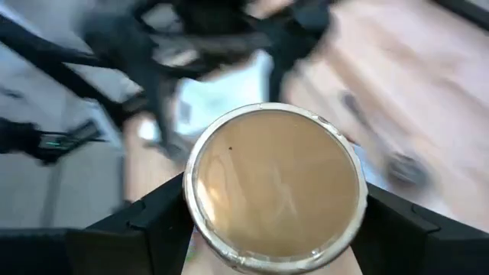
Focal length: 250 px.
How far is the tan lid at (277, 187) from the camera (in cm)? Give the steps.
Real size ≈ 5.7 cm
Endpoints: (186, 187), (365, 187)
Apparent size = 365 - 186 = 179 px
Depth = focal length * real size / apparent size = 250 * 5.7 / 179 = 8.0 cm
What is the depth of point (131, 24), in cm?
16.8
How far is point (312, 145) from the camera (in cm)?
8.8
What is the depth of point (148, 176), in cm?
53.2
